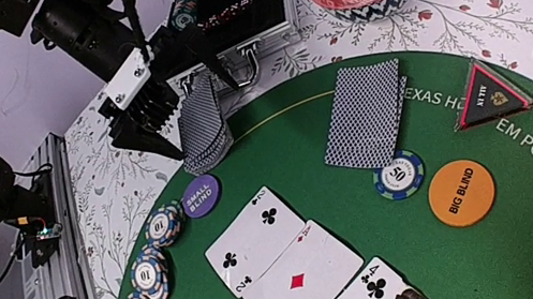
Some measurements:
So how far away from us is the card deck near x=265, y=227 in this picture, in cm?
Approximately 30.1 centimeters.
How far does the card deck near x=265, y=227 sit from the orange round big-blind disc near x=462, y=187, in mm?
~162 millimeters
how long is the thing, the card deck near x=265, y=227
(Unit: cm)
It's about 8.4 centimeters long.
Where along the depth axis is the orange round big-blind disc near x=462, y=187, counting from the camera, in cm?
It's 21.9 centimeters away.
